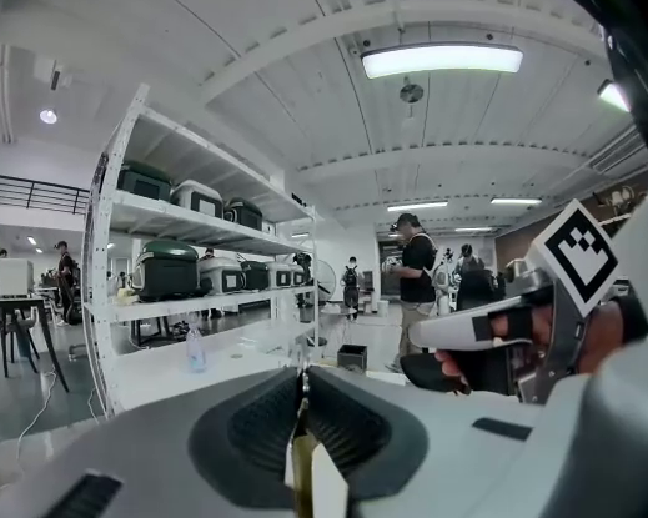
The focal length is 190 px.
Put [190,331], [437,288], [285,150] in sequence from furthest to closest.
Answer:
[285,150] > [437,288] > [190,331]

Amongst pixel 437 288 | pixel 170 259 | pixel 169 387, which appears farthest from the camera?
pixel 437 288

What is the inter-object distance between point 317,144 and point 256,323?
2.40 meters

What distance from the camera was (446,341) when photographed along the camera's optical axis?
14.8 cm

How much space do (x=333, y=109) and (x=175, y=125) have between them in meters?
1.69

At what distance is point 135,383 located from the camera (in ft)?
1.24

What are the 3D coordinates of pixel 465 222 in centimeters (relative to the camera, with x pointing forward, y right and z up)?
(504.4, 419.4, 113.3)

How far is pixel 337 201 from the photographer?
4.26m

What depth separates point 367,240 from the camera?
524.6cm

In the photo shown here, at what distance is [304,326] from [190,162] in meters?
1.74

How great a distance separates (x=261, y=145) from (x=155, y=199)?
178.8 centimetres

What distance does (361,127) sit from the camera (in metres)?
2.08

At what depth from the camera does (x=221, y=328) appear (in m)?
2.69

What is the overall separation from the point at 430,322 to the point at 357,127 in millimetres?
2536

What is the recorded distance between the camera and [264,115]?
1.74m

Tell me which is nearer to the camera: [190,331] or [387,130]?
[190,331]

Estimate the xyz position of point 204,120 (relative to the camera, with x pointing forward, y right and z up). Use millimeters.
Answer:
(1359, -1066, 1340)

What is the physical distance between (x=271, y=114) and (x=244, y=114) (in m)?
0.29

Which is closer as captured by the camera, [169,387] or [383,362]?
[169,387]

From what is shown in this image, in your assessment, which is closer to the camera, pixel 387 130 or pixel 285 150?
pixel 387 130

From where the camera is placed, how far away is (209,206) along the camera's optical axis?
95.8cm

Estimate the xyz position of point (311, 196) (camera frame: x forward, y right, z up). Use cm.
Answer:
(351.4, -22.1, 118.7)

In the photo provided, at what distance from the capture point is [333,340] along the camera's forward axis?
3.12m
